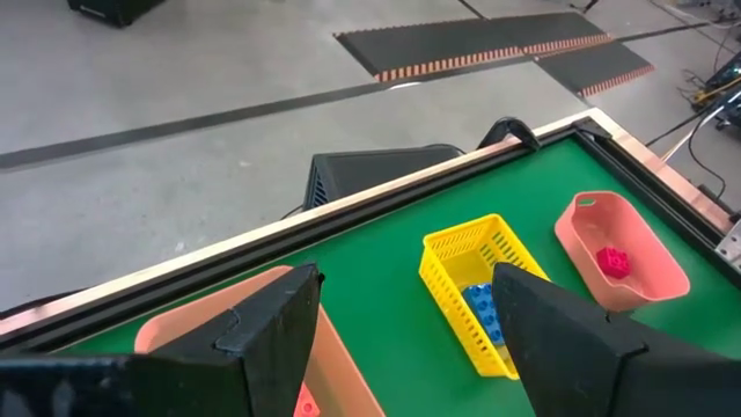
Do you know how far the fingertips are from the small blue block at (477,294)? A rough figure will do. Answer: Roughly 32 centimetres.
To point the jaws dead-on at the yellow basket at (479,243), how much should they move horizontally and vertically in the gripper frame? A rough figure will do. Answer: Right: 12 centimetres / down: 14 centimetres.
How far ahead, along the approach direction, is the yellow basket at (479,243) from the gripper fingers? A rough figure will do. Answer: Roughly 33 centimetres.
